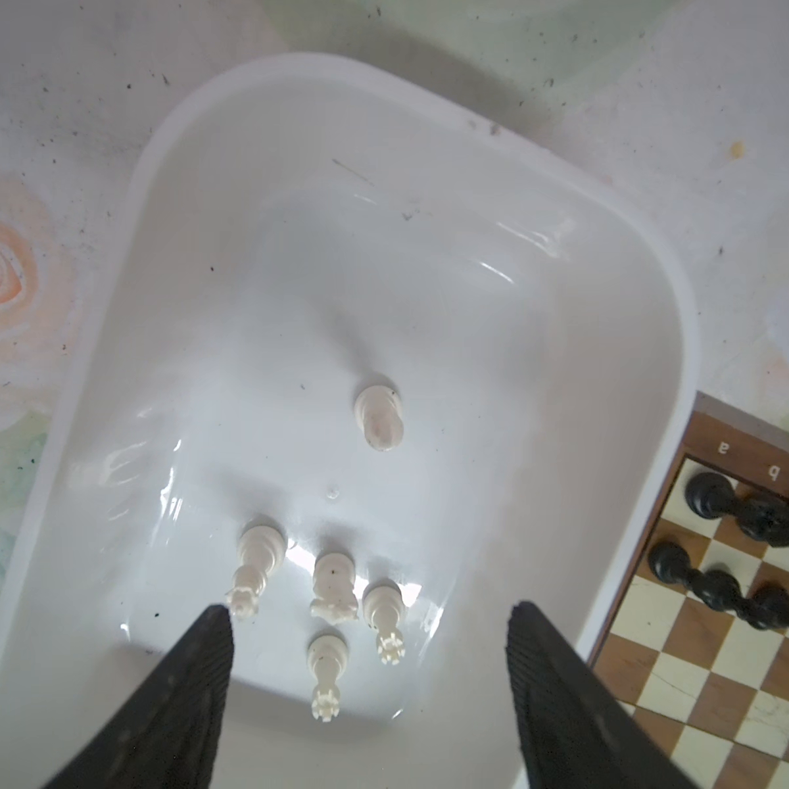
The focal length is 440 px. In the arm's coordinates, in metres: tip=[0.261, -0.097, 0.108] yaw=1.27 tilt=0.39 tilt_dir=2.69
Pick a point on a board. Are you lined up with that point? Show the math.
Board: at (745, 702)
Where the gripper would land: (354, 489)
Error right in the picture: about 0.173 m
Error up in the picture: about -0.093 m
Picture right, in the arm's axes = (cos(yaw), sin(yaw)) = (cos(1.27), sin(1.27)) = (0.296, 0.955)
Picture up, in the arm's axes = (-sin(yaw), cos(yaw)) = (-0.955, 0.296)
Move = error right * picture right + error up * picture up = 0.173 * (0.296, 0.955) + (-0.093) * (-0.955, 0.296) = (0.140, 0.138) m
New position = tip + move = (0.261, -0.097) + (0.140, 0.138) = (0.401, 0.041) m
Length of the move = sqrt(0.140^2 + 0.138^2) = 0.197 m
Lined up (within 0.02 m)? 0.197 >= 0.02, so no
